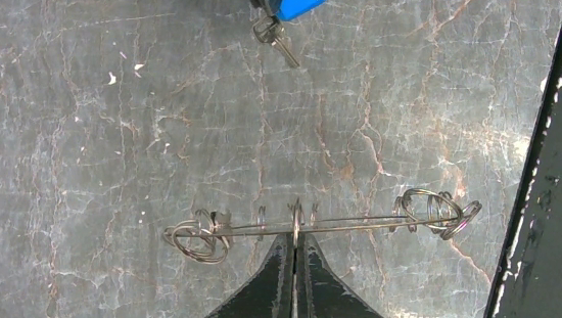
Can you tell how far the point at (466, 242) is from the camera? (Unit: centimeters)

34.3

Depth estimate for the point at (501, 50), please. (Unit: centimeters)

35.5

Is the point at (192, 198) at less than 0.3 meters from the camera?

no

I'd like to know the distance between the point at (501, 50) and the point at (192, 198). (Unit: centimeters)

28.0

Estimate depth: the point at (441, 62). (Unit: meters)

0.359

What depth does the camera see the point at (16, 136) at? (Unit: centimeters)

39.5

